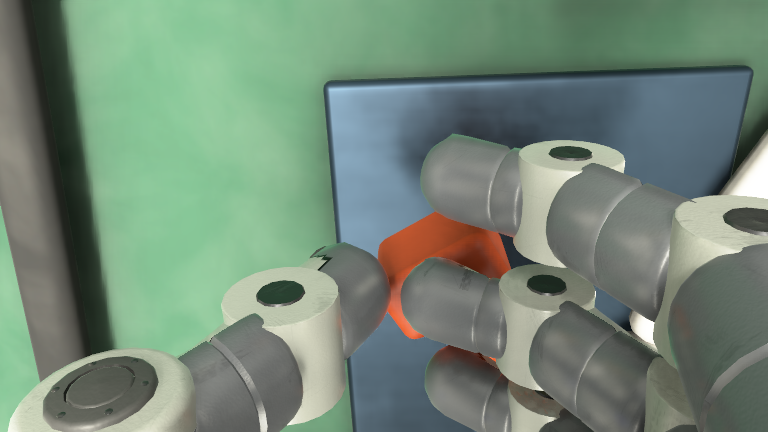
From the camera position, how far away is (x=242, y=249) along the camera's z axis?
26.1 cm

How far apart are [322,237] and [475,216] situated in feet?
0.441

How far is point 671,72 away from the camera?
0.217 m

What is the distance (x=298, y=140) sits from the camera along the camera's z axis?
0.239 metres

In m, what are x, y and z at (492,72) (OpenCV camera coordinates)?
(0.041, -0.055, 0.226)

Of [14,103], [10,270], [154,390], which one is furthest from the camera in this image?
[10,270]

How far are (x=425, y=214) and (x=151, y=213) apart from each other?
0.118 m

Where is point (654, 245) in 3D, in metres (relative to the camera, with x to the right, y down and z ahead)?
(0.043, 0.005, 0.094)

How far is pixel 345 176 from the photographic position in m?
0.237

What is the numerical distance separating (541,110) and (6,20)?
18.8 cm

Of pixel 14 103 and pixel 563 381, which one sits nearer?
pixel 563 381

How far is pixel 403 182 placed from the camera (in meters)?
0.237

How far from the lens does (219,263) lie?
0.868ft

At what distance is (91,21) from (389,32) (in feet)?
0.367

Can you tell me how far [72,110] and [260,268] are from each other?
0.100m

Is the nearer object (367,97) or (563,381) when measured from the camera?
(563,381)

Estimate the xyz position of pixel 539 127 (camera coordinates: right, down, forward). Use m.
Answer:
(0.060, -0.034, 0.226)

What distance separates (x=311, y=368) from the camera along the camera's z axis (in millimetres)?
125

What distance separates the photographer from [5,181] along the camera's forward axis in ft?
0.713

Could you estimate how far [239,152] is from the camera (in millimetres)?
242

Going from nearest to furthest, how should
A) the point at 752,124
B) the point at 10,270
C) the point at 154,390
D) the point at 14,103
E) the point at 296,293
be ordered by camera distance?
the point at 154,390
the point at 296,293
the point at 14,103
the point at 752,124
the point at 10,270

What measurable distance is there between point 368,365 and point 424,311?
0.145m
